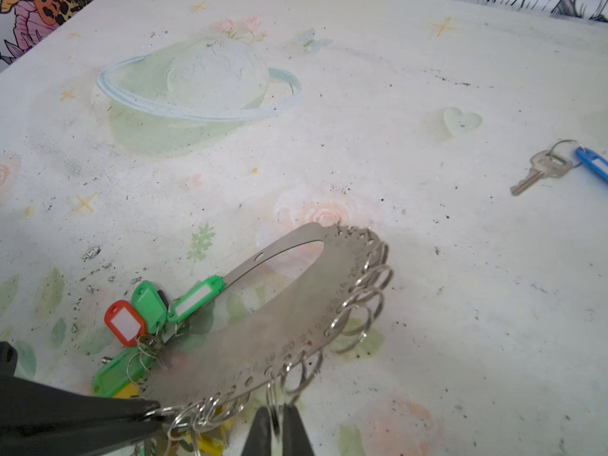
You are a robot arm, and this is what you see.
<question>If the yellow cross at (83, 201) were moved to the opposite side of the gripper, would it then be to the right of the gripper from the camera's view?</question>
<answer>Yes.</answer>
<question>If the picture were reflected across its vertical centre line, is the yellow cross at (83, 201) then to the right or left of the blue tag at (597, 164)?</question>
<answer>Right.</answer>
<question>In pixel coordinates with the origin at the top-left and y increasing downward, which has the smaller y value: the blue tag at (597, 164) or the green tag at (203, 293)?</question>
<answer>The blue tag.</answer>
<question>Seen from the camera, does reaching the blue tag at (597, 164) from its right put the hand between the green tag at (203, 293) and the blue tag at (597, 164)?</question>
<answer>No.</answer>
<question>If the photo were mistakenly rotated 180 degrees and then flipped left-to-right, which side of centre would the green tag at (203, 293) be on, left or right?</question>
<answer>Left.</answer>
